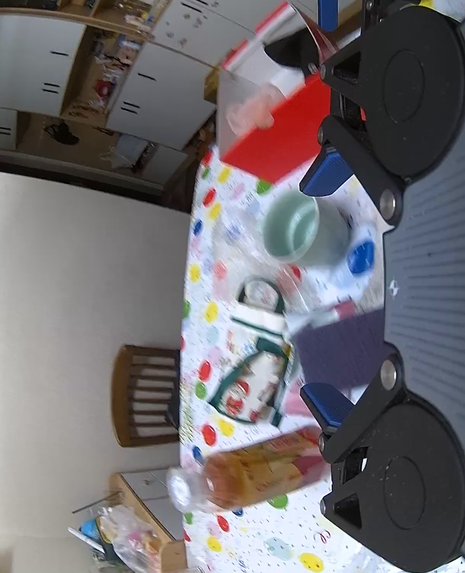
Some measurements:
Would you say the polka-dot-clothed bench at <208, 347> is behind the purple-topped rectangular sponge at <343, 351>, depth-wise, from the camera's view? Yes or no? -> Yes.
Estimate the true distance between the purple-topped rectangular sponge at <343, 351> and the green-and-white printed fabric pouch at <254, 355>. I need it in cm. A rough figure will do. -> 14 centimetres.
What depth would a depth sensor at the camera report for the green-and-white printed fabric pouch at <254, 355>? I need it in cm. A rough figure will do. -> 37 centimetres.
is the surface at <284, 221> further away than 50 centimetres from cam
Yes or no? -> No.
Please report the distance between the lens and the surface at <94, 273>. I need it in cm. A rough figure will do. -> 117 centimetres.
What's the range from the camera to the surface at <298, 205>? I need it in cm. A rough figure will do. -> 34 centimetres.
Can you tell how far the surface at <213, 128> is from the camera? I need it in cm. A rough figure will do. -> 238 centimetres.
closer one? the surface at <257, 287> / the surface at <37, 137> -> The surface at <257, 287>.
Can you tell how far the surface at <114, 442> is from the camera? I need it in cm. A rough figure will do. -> 103 centimetres.
